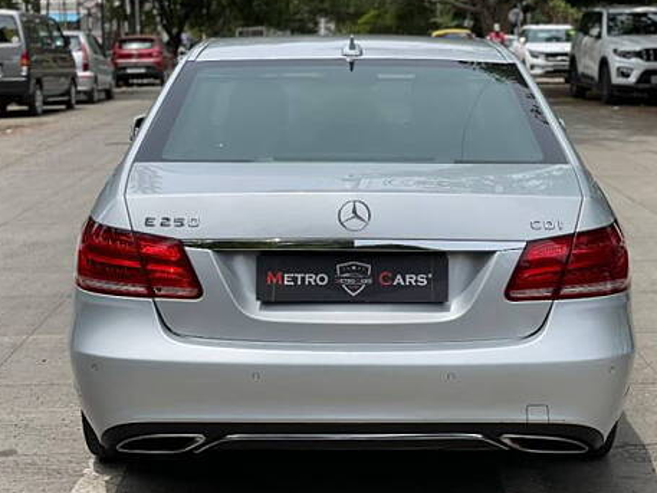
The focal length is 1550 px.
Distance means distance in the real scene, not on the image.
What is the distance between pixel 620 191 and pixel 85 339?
11.4 m

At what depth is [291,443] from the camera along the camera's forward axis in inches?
181

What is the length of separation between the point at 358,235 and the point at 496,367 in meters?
0.56

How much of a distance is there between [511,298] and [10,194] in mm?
12016

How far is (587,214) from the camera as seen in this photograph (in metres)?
4.74

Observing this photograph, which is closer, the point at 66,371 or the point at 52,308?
the point at 66,371

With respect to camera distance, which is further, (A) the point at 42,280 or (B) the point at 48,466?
(A) the point at 42,280

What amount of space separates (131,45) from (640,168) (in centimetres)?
2863

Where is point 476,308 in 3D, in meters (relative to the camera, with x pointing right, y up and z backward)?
(0.44, -0.18, -4.57)

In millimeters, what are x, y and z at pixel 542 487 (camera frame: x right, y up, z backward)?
(760, -857, -5503)

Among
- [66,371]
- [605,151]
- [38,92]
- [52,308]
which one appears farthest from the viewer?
[38,92]

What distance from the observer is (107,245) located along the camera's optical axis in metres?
4.75

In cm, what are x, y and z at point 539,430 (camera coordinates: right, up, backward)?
(63, -55, -461)

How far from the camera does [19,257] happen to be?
446 inches

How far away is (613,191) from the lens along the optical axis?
15565 millimetres

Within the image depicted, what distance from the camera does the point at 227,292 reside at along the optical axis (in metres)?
4.60

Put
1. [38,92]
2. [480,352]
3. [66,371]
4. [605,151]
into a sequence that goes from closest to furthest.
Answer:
[480,352], [66,371], [605,151], [38,92]

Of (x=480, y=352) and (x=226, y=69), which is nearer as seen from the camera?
(x=480, y=352)

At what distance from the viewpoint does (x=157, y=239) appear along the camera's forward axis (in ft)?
15.3

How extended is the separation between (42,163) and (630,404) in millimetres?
13919

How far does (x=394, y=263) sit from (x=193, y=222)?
613 millimetres

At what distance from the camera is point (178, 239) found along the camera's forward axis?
4.63m

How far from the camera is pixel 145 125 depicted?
17.9ft
